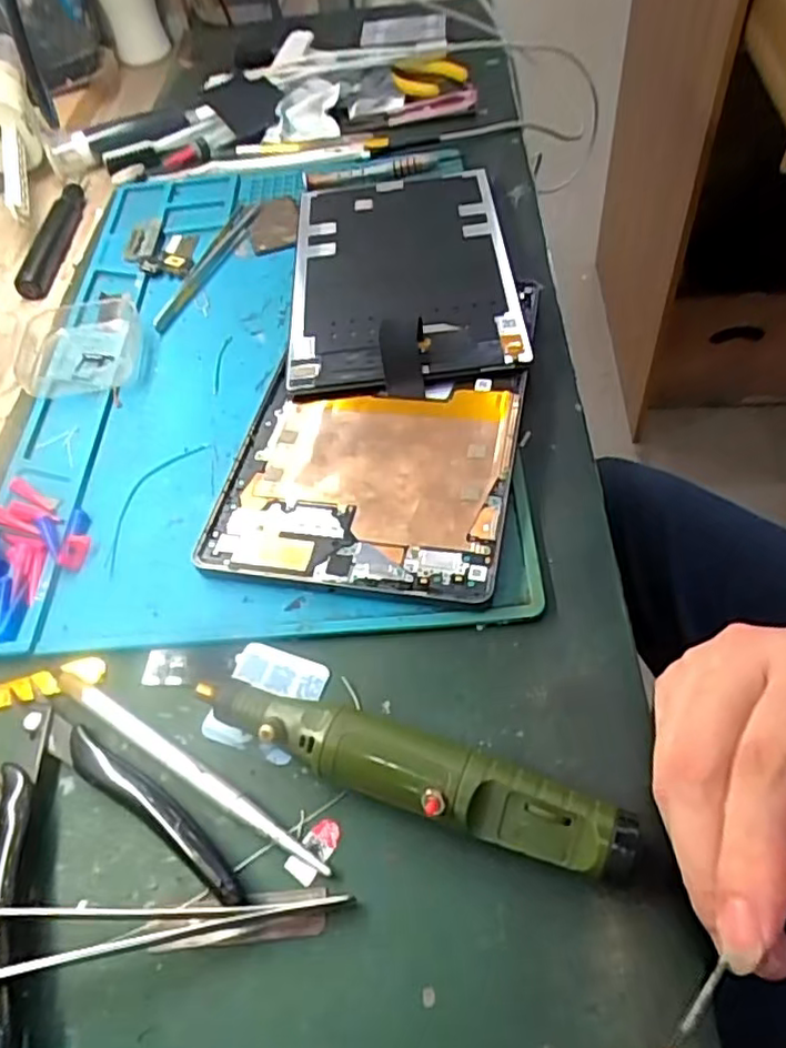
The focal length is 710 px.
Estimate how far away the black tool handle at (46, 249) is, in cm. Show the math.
Edges: (80, 185), (24, 299)
True span across the view ≈ 8.9 cm
Span in pixels = √((80 - 24)² + (299 - 185)²) = 127 px
Distance = focal length × true span / span in pixels = 710 × 8.9 / 127 = 49.8 cm
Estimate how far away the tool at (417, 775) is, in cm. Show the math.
Edges: (194, 686), (636, 853)
True span across the view ≈ 15.7 cm
Span in pixels = √((636 - 194)² + (853 - 686)²) = 472 px
Distance = focal length × true span / span in pixels = 710 × 15.7 / 472 = 23.6 cm
